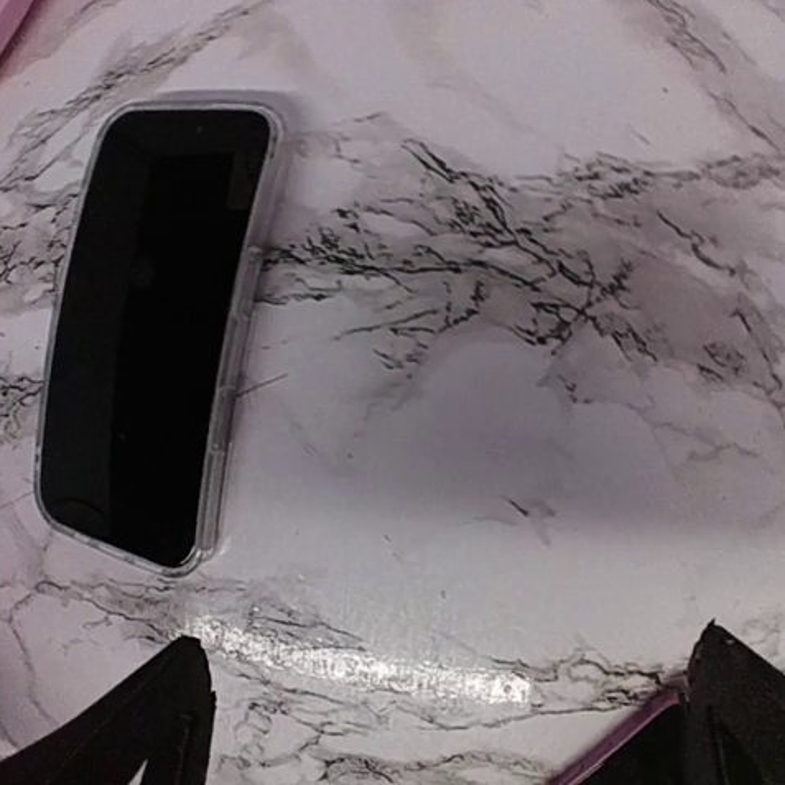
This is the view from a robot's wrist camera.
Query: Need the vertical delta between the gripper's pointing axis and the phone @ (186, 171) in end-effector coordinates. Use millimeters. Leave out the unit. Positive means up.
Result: 79
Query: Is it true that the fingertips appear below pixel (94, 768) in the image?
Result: no
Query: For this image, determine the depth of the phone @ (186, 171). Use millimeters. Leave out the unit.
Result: 158
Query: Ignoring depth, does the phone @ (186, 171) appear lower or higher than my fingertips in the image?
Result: higher
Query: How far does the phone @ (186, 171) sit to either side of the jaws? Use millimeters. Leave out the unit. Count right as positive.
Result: -82
